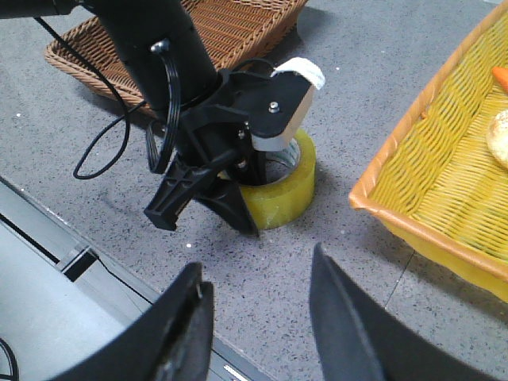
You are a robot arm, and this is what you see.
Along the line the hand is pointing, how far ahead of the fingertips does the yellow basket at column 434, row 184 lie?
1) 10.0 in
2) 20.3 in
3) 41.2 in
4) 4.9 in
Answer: 1
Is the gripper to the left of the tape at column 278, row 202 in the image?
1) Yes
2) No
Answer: 1
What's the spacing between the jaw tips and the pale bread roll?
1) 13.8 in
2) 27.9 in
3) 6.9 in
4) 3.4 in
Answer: 1
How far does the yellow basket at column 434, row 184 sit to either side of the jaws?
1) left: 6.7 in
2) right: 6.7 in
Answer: 2
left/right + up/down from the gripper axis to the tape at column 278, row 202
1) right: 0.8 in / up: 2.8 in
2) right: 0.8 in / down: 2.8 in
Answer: 2
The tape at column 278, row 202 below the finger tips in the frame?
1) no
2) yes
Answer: 1
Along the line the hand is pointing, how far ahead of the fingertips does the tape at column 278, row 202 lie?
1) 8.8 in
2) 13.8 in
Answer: 1
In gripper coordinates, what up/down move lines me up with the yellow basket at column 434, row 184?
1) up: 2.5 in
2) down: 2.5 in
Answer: 2
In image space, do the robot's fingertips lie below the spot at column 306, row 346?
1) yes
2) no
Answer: 2
